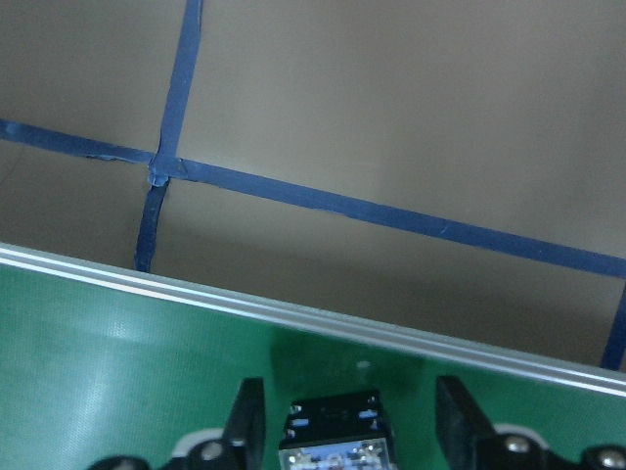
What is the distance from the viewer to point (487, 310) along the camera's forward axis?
230 millimetres

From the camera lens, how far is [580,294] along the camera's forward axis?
0.748 ft

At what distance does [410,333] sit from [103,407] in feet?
0.384

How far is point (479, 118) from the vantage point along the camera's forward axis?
22.0 cm

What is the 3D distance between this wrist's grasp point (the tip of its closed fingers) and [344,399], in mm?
2

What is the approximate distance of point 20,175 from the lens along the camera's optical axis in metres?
0.229

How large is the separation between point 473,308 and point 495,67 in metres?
0.119

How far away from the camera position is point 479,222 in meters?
0.226

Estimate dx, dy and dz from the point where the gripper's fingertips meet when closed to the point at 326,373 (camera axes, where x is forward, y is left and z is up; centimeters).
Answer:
(0.3, 0.8, 0.8)

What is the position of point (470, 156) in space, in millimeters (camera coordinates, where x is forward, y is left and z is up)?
(222, -77, 39)

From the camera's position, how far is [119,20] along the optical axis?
220mm

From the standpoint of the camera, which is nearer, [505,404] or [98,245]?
[505,404]

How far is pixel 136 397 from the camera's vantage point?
0.165m

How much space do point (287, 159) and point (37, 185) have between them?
0.128m

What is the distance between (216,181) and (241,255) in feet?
0.127

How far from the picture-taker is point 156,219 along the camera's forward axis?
0.753 ft

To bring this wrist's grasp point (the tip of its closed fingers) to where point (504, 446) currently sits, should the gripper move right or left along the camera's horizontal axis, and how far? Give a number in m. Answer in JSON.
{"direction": "right", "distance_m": 0.035}

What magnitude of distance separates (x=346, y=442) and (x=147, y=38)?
0.659 feet

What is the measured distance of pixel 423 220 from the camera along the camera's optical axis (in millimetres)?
226

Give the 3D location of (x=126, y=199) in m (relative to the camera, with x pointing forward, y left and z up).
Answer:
(0.229, 0.095, 0.019)

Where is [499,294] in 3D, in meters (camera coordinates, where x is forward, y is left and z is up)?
(0.229, -0.093, -0.029)

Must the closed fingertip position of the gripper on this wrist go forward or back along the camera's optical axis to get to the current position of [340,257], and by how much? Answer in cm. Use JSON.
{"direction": "forward", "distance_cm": 6.9}

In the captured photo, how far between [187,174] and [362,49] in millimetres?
105

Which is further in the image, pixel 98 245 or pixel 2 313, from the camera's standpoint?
pixel 98 245

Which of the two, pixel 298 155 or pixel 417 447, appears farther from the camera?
pixel 298 155
